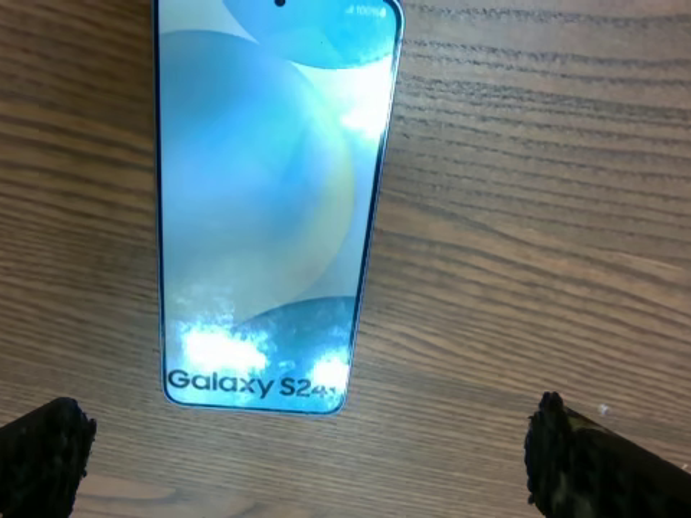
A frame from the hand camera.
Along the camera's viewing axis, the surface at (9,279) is 171 mm out.
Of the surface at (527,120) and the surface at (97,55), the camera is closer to the surface at (97,55).
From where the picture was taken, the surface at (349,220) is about 164 mm away.
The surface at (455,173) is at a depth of 172 mm.
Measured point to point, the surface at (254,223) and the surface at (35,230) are 83 mm apart.
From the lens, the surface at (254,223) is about 161 mm away.
